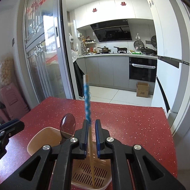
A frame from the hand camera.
The estimated depth of the dark brown spoon at [67, 124] from the camera is 0.145 meters.
The chopstick at [86, 99] has a depth from the camera of 0.139 meters.
The red speckled table at [130, 124] and the cardboard box at [142, 90] differ in depth, and the closer of them is the red speckled table.
The range from the camera to the spot at [46, 153] is 0.054 meters.
The segment joining the chopstick at [86, 99] and the dark brown spoon at [67, 124] has a length of 0.055 meters.
From the lens, the beige utensil holder at [39, 136] is about 0.140 meters away.
From the camera's viewpoint, the closer of the spot at [111, 45] and the spot at [166, 103] is the spot at [166, 103].
The estimated depth of the spot at [84, 122] from the camera is 0.108 meters.
